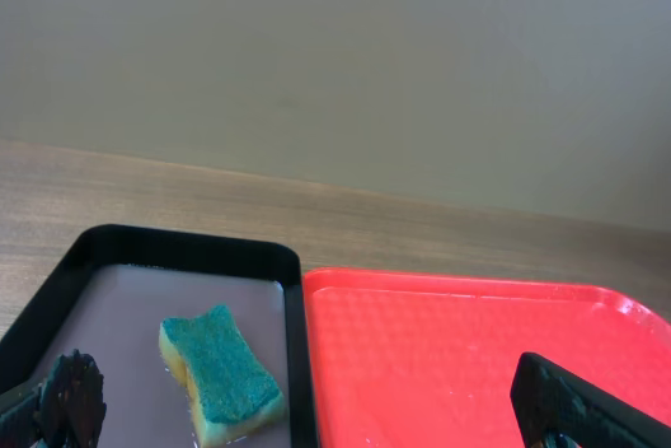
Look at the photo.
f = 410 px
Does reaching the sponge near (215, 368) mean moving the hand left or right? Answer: Left.
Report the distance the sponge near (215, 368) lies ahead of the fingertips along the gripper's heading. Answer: Roughly 12.3cm.
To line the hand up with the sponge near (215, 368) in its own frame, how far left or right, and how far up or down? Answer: 5.9cm left, 11.9cm down.
